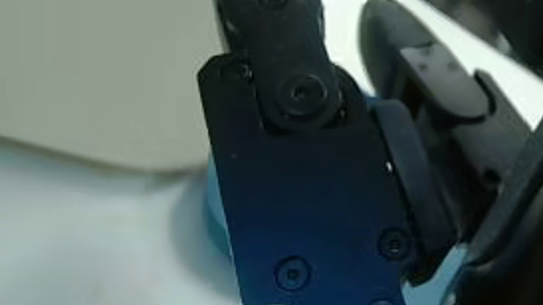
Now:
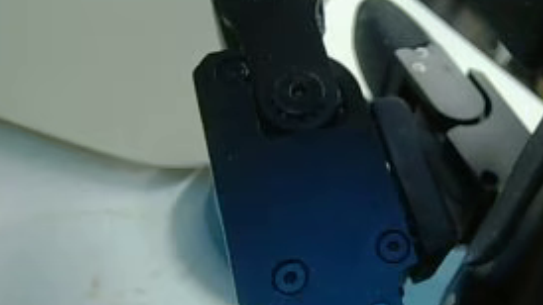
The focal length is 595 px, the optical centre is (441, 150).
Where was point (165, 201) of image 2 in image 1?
[163, 204]
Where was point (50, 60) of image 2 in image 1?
[34, 71]
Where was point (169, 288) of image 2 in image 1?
[172, 288]
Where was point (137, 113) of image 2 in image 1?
[126, 118]
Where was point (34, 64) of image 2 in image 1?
[19, 77]
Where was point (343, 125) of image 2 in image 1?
on the gripper
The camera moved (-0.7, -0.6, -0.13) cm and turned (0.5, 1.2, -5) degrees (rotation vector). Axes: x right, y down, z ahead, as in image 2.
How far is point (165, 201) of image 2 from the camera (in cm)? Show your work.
Match in image 1: (163, 204)
Lens distortion: small
Without the rotation = (163, 204) rotated by (-0.5, -1.2, 5) degrees = (144, 185)
Shift in x = 144 - 165 = -21 px
Pixels from centre = 144 - 441 = -297 px
Depth = (focal length * move right - pixels from centre * move ahead) / shift = (595 * (-0.7) - (-297) * (-0.13)) / (-21) = (-416.5 - 38.61) / (-21) = -455.11 / (-21) = 21.7 cm
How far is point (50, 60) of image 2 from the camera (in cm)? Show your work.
Match in image 1: (34, 71)
Lens distortion: small
Without the rotation = (34, 71) rotated by (-0.5, -1.2, 5) degrees = (24, 39)
Shift in x = 24 - 50 = -26 px
Pixels from centre = 24 - 441 = -417 px
Depth = (focal length * move right - pixels from centre * move ahead) / shift = (595 * (-0.7) - (-417) * (-0.13)) / (-26) = (-416.5 - 54.21) / (-26) = -470.71 / (-26) = 18.1 cm
